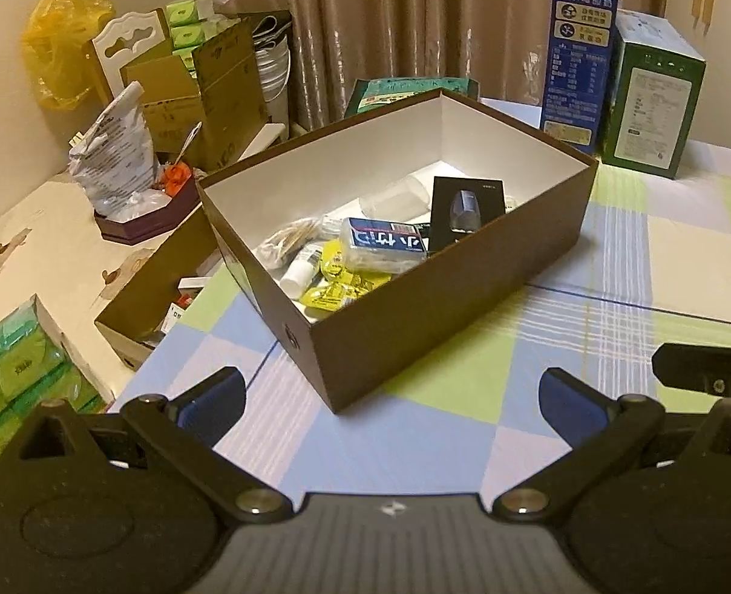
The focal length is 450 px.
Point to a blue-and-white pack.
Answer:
(385,245)

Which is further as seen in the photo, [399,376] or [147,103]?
[147,103]

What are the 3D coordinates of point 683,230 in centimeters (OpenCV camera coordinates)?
(43.8, -8.3, 49.9)

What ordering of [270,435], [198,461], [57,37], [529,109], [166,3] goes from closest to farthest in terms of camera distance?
[198,461], [270,435], [529,109], [57,37], [166,3]

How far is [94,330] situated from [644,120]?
113.3 cm

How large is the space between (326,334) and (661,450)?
255mm

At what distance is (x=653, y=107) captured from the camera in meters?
0.50

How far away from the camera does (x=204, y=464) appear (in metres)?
0.07

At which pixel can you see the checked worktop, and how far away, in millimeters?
(670,263), 468 millimeters

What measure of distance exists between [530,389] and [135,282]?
28.02 inches

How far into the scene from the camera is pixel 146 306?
805 mm

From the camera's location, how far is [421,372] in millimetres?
415

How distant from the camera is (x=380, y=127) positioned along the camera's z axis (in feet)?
1.76

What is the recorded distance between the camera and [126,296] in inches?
29.81

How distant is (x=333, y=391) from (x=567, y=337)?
23.9 centimetres

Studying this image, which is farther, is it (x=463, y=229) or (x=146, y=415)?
(x=463, y=229)

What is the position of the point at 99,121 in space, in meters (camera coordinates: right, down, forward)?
(-0.713, -0.443, 0.962)

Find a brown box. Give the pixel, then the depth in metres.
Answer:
(397, 311), 0.347 metres

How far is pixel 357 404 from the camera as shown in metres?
0.40

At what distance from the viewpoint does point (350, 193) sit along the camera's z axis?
0.58 meters

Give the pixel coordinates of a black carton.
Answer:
(467,215)
